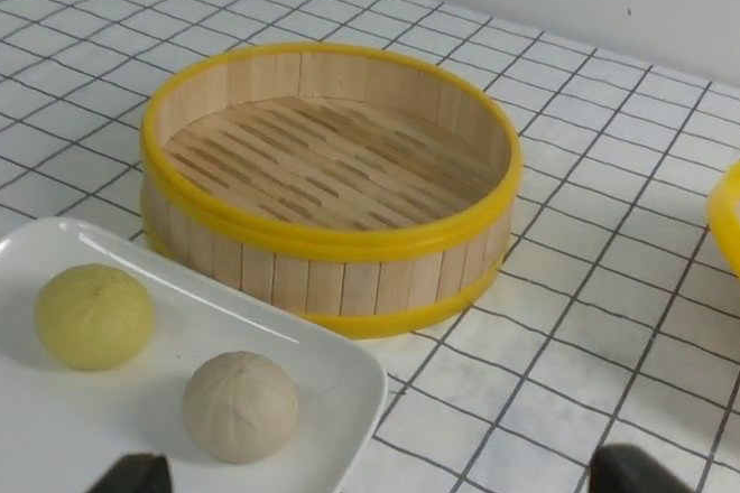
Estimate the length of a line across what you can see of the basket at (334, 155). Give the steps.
Actual size ≈ 20.5 cm
Edges: (142, 153), (511, 219)
Size in pixels = √((511 − 142)² + (219 − 153)²) = 375 px
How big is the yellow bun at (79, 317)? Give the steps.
Actual size ≈ 5.6 cm
Edges: (35, 317), (154, 317)
Size in pixels = 154 − 35 = 119 px
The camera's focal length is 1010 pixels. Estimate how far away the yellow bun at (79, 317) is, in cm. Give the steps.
Depth = focal length × actual size ÷ size in pixels = 1010 × 5.6 ÷ 119 = 47.5 cm
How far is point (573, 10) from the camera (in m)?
0.87
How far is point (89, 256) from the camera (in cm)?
56.4
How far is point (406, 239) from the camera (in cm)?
51.3
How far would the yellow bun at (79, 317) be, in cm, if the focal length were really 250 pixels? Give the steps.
Depth = focal length × actual size ÷ size in pixels = 250 × 5.6 ÷ 119 = 11.8 cm
